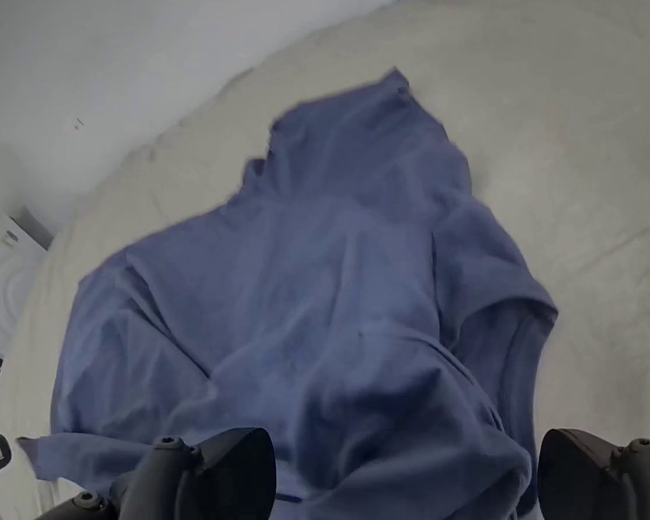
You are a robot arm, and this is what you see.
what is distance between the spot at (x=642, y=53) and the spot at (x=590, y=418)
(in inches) About 14.1 inches apart.
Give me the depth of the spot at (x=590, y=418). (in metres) Approximately 0.100 metres.
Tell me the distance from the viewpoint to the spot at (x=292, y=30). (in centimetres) Maybe 89.1 centimetres.
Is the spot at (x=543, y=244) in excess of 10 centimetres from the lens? yes
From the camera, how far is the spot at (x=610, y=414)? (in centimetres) It's 9.6 centimetres away.
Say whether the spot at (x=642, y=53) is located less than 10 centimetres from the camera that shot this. no
